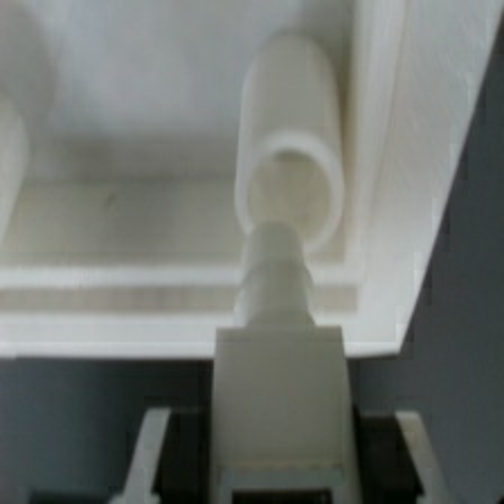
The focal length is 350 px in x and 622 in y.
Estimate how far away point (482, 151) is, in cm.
13.5
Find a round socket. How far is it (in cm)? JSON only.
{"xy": [293, 169], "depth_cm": 12.2}
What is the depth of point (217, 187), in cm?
13.8
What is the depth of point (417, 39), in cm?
8.0
